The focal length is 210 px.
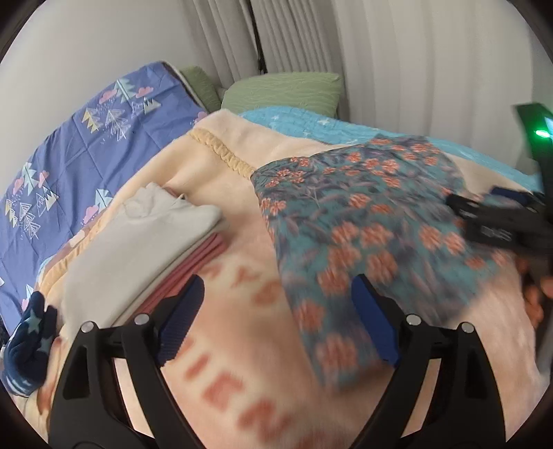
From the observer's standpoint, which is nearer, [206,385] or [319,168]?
[206,385]

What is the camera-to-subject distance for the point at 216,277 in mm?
170

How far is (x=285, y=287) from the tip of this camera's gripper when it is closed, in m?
0.015

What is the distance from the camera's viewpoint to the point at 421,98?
47.5cm

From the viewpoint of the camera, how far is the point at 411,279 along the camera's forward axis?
0.309 feet

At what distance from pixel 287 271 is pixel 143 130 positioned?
88.8 centimetres

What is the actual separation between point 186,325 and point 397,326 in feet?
0.297

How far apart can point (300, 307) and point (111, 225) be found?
34.3cm

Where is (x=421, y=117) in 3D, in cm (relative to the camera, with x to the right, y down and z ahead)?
(47.3, -33.1, 52.0)

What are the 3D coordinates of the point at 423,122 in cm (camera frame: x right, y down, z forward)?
(48.3, -31.6, 52.4)

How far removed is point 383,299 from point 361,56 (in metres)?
0.771

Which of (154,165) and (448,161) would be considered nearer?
(448,161)

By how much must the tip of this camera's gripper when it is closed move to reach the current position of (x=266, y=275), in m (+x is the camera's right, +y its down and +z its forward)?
(-0.008, 0.009, 0.023)

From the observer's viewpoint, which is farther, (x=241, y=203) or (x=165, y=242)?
(x=241, y=203)

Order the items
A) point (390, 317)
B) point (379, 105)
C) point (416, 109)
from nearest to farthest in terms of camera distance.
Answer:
1. point (390, 317)
2. point (416, 109)
3. point (379, 105)

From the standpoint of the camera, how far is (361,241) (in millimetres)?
124

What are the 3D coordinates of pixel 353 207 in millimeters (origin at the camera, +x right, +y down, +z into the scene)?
(56, -8, 150)

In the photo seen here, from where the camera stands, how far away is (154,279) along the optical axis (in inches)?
5.99

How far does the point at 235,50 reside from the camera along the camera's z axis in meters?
0.792

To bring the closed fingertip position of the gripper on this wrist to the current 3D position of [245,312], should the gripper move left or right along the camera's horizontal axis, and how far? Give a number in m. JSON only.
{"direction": "left", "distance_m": 0.022}

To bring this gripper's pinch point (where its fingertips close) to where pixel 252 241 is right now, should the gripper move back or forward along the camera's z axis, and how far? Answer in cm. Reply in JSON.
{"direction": "forward", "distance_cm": 6.8}

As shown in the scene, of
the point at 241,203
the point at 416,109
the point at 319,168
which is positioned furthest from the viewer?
the point at 416,109

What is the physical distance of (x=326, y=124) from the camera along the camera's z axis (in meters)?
0.484

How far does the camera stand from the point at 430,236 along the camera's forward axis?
0.353 ft

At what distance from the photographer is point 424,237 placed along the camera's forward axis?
109mm

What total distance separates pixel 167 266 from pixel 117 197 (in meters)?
0.333

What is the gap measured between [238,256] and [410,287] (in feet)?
0.466
